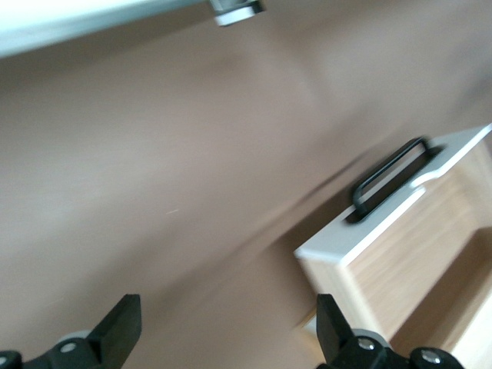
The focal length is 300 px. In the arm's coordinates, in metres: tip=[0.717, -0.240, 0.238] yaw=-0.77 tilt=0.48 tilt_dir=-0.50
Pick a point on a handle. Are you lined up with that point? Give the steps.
Handle: pixel (361, 211)
Where the gripper would land: (155, 243)
Gap right in the image ≈ 0.214 m
Gap up in the image ≈ 0.038 m
Image right, in the arm's axes = (cos(yaw), sin(yaw)) = (cos(-0.77), sin(-0.77)) = (0.718, -0.696)
Image up, in the arm's axes = (-sin(yaw), cos(yaw)) = (0.696, 0.718)
Move = gap right × image right + gap up × image up = 0.214 × (0.718, -0.696) + 0.038 × (0.696, 0.718) = (0.180, -0.122) m
Goal = tip + move = (0.717, -0.240) + (0.180, -0.122) = (0.897, -0.362) m
Length of the move = √(0.180² + (-0.122)²) = 0.217 m
Lined up (within 0.02 m)? 0.217 ≥ 0.02, so no
